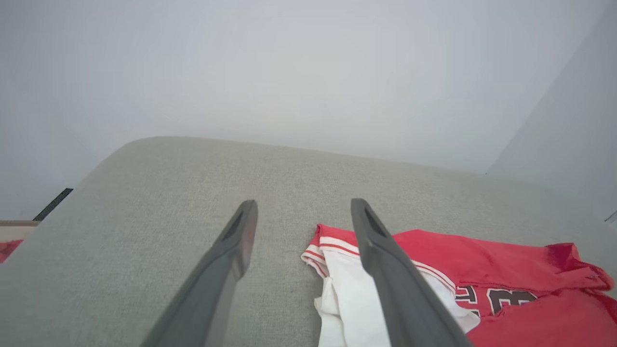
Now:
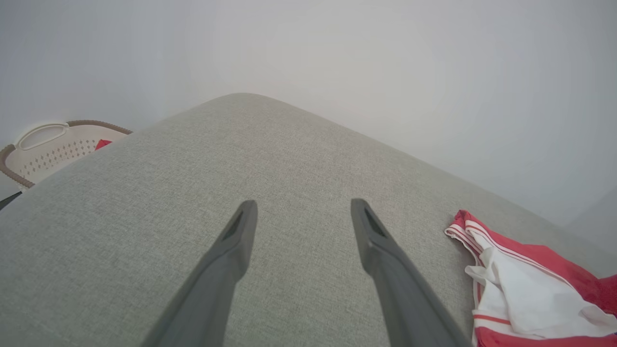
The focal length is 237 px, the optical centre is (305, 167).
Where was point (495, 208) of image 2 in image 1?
[421, 196]
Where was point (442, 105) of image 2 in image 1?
[355, 90]
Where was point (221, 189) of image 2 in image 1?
[116, 317]
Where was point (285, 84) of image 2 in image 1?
[188, 108]
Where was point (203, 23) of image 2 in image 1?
[63, 64]
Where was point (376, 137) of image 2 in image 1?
[303, 136]
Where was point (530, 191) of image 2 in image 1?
[454, 144]
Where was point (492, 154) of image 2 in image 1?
[414, 122]
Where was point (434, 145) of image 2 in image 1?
[360, 128]
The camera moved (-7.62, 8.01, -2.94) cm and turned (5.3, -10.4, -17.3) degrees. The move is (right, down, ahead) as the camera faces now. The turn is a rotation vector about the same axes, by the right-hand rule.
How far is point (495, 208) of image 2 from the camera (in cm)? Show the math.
Match in image 1: (421, 196)
Lens distortion: small
Corrected for the turn = (421, 196) rotated by (-5.3, 10.4, 17.3) degrees = (463, 268)
Disparity in y = 268 - 208 = 60 px
Pixels from centre = 268 - 167 = 101 px
Depth = (focal length * move down - pixels from centre * move ahead) / disparity = (237 * 8.01 - 101 * (-2.94)) / 60 = (1898.37 - (-296.94)) / 60 = 2195.31 / 60 = 36.6 cm
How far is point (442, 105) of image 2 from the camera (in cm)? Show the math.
Match in image 1: (355, 90)
Lens distortion: small
Corrected for the turn = (355, 90) rotated by (-5.3, 10.4, 17.3) degrees = (419, 135)
Disparity in y = 135 - 105 = 30 px
Pixels from centre = 135 - 167 = -32 px
Depth = (focal length * move down - pixels from centre * move ahead) / disparity = (237 * 8.01 - (-32) * (-2.94)) / 30 = (1898.37 - 94.08) / 30 = 1804.29 / 30 = 60.1 cm
